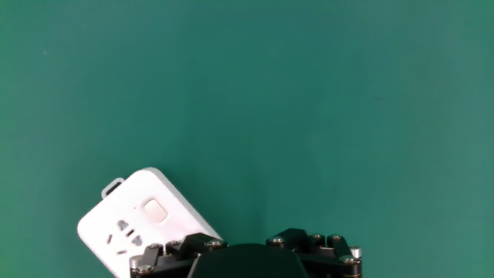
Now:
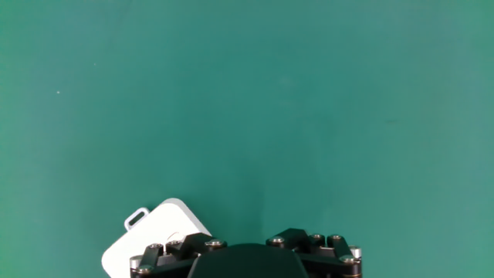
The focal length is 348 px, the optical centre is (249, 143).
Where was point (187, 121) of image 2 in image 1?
[166, 94]
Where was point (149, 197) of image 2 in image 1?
[127, 167]
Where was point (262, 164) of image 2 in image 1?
[240, 137]
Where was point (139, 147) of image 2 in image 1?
[118, 118]
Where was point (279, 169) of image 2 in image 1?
[257, 143]
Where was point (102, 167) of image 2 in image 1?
[80, 136]
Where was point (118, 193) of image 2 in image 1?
[96, 163]
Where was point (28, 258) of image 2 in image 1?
[3, 226]
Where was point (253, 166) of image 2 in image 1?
[231, 139]
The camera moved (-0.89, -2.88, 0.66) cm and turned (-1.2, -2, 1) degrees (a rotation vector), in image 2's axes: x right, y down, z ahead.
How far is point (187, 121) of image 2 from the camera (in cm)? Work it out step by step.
In image 1: (166, 94)
Lens distortion: small
With the camera's turn undone = (166, 94) rotated by (1.2, 2, -1) degrees = (178, 88)
Disparity in y = 88 − 121 = -33 px
Pixels from centre = 88 − 143 = -55 px
Depth = (focal length × move down − pixels from centre × move ahead) / disparity = (348 × (-2.88) − (-55) × 0.66) / (-33) = (-1002.24 − (-36.3)) / (-33) = -965.94 / (-33) = 29.3 cm
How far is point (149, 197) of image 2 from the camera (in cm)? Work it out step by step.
In image 1: (127, 167)
Lens distortion: small
With the camera's turn undone = (127, 167) rotated by (1.2, 2, -1) degrees = (141, 161)
Disparity in y = 161 − 197 = -36 px
Pixels from centre = 161 − 143 = 18 px
Depth = (focal length × move down − pixels from centre × move ahead) / disparity = (348 × (-2.88) − 18 × 0.66) / (-36) = (-1002.24 − 11.88) / (-36) = -1014.12 / (-36) = 28.2 cm
